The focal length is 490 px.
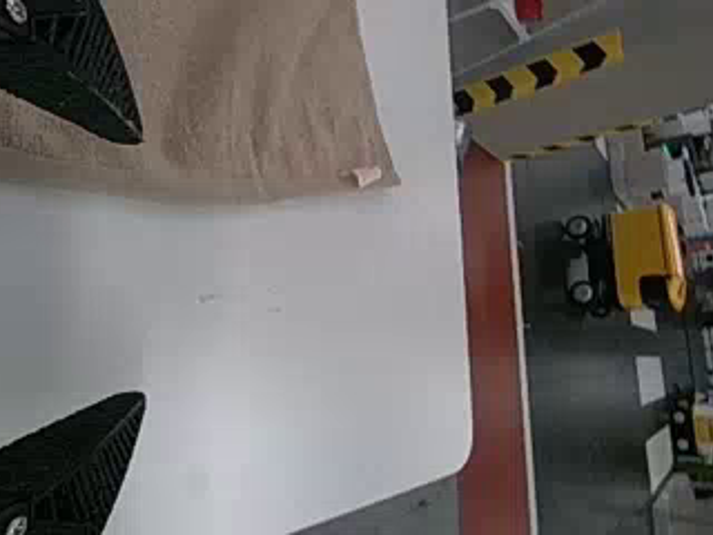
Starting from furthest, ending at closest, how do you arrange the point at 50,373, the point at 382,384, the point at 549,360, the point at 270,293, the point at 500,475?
the point at 549,360 > the point at 500,475 > the point at 382,384 > the point at 270,293 > the point at 50,373

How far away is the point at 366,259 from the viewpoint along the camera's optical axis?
1.276ft

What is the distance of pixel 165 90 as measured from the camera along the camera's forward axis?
0.840 feet

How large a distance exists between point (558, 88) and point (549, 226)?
5.460ft

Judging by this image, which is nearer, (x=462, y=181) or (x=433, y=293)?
(x=433, y=293)

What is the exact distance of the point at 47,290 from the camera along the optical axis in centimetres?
20.3

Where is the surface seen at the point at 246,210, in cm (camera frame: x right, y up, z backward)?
(-6.9, 3.5, -29.7)

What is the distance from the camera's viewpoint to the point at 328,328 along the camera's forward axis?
34.3 centimetres

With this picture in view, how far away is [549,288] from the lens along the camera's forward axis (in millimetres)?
3527

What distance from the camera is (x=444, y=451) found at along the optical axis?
17.49 inches

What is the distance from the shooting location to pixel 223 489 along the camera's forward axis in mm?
259

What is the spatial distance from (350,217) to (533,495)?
294.1 cm

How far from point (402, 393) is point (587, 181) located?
16.777ft

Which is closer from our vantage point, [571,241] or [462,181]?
[462,181]

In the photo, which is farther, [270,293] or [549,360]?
[549,360]

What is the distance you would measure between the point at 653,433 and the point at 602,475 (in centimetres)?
255.8

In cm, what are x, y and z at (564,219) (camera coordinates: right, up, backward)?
(172.0, 39.7, -406.6)

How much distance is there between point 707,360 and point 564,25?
12373 mm

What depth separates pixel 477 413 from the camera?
7.715 ft

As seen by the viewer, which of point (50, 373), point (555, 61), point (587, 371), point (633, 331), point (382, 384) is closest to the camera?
point (50, 373)

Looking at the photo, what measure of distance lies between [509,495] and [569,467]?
111.2 cm

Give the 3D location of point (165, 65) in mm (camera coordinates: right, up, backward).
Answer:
(-104, 110, -258)

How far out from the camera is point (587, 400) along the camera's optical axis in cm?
394.0
